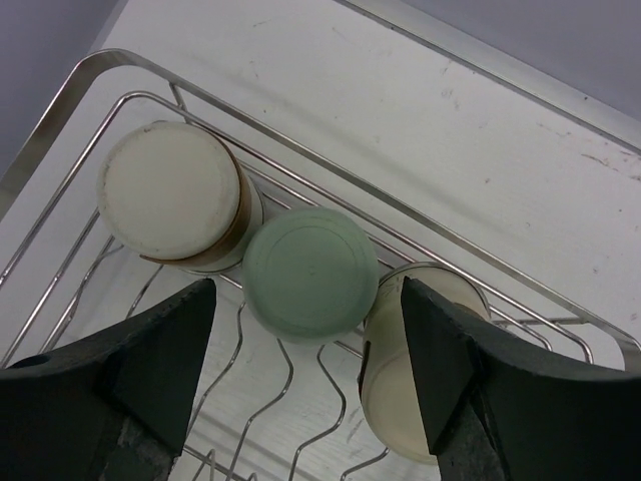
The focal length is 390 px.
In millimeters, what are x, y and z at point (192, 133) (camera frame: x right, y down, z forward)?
(-62, -51, 180)

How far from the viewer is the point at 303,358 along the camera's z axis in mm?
284

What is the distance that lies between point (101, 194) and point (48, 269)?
15.6 centimetres

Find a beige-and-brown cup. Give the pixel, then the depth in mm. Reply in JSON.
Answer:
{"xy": [171, 195], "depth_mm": 176}

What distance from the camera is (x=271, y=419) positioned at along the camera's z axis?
28.1 cm

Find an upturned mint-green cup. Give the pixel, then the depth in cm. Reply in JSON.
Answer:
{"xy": [310, 273], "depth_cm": 15.6}

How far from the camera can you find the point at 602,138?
0.301 m

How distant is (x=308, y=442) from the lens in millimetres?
279

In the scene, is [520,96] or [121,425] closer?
[121,425]

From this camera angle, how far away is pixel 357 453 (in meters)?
0.280

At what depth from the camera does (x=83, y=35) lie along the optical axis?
12.20 inches

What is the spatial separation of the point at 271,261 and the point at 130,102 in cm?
22.1

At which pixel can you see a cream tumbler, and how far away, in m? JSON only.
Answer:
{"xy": [391, 396], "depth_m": 0.167}

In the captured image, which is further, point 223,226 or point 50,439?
point 223,226

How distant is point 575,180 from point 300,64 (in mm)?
230

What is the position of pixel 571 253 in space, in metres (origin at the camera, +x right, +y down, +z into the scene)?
(0.185, 0.007, 0.293)

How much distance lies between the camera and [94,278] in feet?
0.935

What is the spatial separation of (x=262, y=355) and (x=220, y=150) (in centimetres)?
16.1

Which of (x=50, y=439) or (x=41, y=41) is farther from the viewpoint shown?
(x=41, y=41)

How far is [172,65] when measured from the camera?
0.980ft
